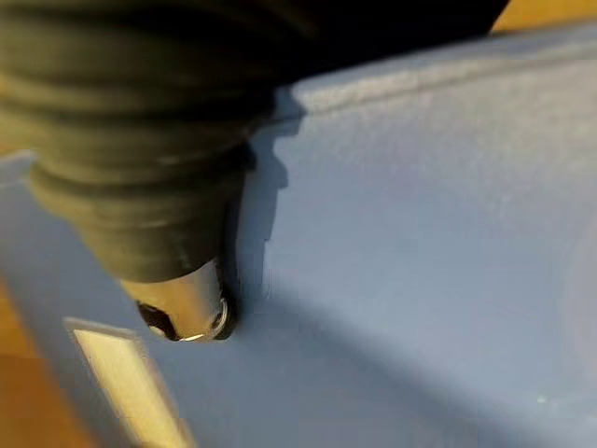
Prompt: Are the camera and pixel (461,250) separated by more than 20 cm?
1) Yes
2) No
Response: 2) No

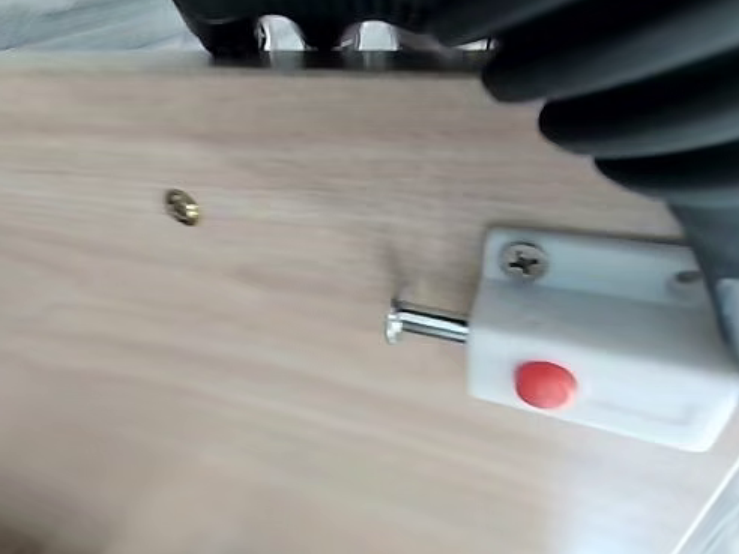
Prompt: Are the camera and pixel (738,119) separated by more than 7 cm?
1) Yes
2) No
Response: 2) No

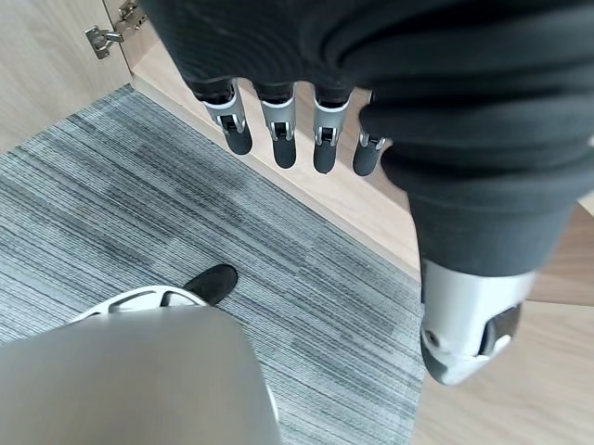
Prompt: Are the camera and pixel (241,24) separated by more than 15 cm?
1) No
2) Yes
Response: 1) No

